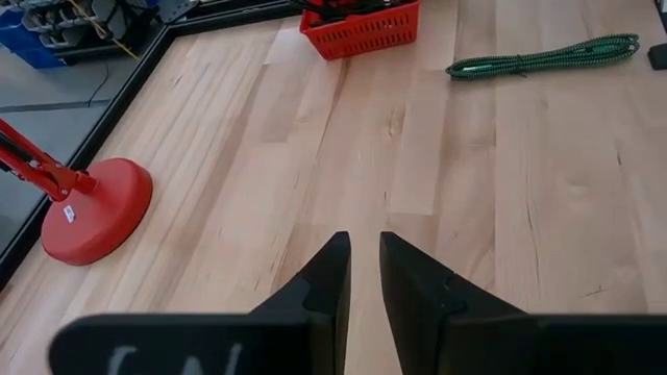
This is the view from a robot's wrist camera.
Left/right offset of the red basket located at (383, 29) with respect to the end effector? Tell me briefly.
Estimate: 4.7 cm to the right.

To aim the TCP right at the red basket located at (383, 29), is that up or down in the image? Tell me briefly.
Should be up.

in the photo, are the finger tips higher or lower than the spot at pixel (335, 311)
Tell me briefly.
In the photo, the finger tips appear higher than the spot at pixel (335, 311).

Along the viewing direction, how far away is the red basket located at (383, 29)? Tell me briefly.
41.7 cm.

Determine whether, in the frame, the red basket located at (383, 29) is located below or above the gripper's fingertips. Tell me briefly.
In the frame, the red basket located at (383, 29) is above the gripper's fingertips.

